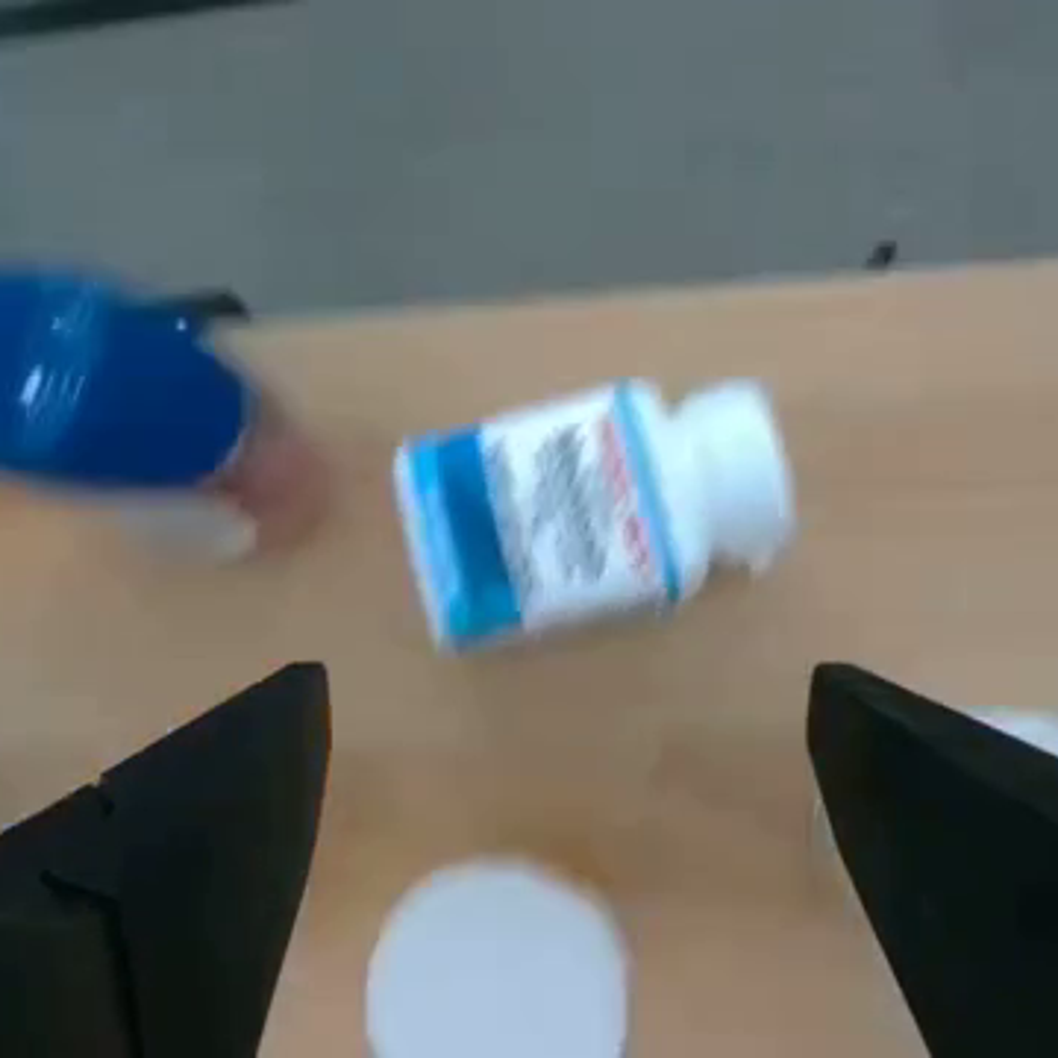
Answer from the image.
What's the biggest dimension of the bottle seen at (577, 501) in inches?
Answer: I make the bottle seen at (577, 501) about 3.3 inches.
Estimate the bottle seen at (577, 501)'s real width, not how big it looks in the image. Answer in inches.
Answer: 1.9 inches or so.
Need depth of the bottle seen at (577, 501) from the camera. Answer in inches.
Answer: About 8.1 inches.
